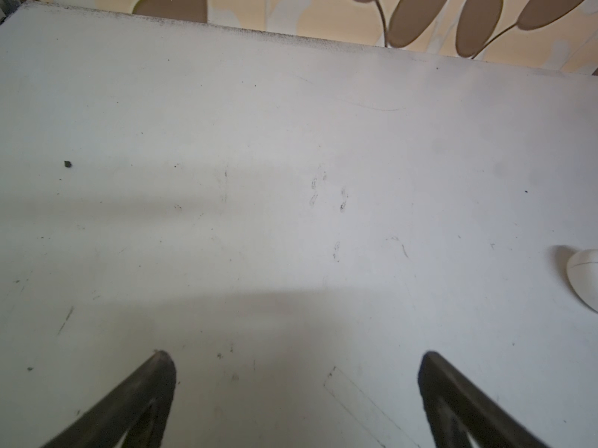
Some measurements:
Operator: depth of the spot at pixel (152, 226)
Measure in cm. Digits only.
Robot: 16.8
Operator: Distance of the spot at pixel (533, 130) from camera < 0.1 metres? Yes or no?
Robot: no
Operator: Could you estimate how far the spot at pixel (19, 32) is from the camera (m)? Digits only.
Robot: 0.254
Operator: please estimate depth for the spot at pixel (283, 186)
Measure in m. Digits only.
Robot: 0.204
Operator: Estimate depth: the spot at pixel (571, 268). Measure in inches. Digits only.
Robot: 7.8
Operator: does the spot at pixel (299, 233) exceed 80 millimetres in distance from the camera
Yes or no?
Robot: yes
